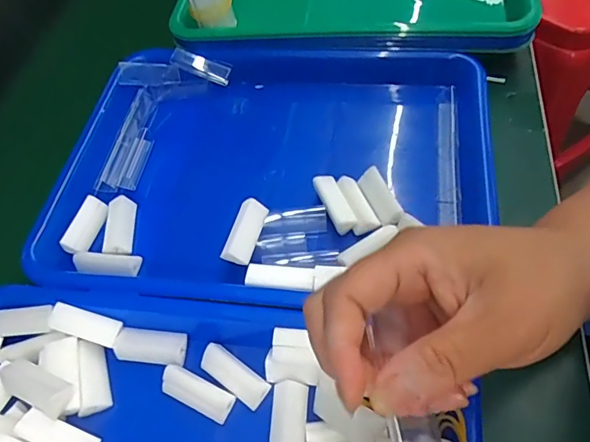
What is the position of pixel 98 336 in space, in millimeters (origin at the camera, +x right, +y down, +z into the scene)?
(-129, 76, 312)

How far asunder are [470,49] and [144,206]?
306mm

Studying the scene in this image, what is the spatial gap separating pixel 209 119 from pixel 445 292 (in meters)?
0.32

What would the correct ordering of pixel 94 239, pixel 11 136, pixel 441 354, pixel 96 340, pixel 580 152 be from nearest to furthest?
pixel 441 354
pixel 96 340
pixel 94 239
pixel 11 136
pixel 580 152

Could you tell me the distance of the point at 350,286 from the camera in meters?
0.18

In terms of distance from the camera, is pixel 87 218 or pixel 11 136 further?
pixel 11 136

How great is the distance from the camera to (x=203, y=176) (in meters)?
0.42

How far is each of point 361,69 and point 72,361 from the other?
1.079ft

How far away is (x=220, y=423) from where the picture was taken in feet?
0.95

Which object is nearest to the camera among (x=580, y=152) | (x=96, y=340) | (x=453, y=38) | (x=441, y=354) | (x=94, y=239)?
(x=441, y=354)

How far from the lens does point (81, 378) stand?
30.5 centimetres

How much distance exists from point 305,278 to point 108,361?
0.462 feet

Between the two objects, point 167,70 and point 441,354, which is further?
point 167,70

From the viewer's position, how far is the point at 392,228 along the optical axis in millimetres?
338

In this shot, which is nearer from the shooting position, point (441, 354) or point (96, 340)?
point (441, 354)

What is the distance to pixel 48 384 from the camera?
280mm

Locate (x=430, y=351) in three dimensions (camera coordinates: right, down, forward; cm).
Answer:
(4.8, 4.6, 16.8)

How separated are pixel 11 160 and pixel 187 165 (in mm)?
706

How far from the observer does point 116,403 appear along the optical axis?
0.30 metres

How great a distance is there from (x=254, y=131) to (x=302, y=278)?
0.17 m

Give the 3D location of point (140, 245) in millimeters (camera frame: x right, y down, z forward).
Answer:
(-118, 18, 366)

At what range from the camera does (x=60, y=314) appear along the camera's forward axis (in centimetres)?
31.5

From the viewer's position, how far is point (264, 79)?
17.69 inches
